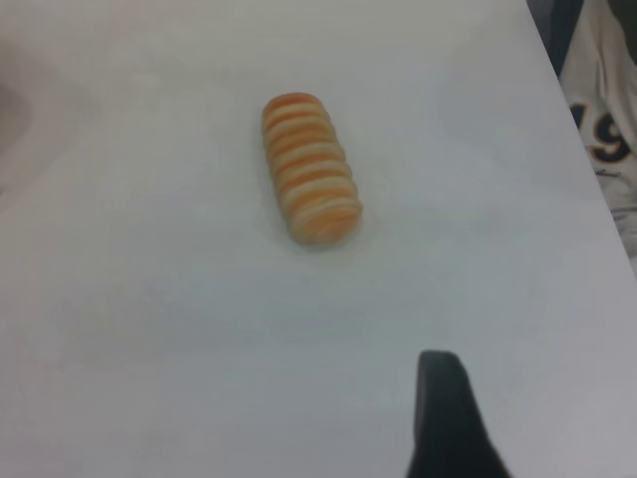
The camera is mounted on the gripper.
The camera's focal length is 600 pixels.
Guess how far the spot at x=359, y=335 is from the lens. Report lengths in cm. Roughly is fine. 45
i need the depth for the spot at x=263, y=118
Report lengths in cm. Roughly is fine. 53
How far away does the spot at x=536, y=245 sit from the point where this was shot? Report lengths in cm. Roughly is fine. 49
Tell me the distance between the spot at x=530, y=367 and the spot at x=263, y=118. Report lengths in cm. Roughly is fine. 30
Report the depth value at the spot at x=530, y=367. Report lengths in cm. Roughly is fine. 44
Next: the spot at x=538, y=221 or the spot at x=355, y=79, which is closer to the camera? spot at x=538, y=221
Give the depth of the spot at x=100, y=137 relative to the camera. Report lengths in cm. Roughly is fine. 54
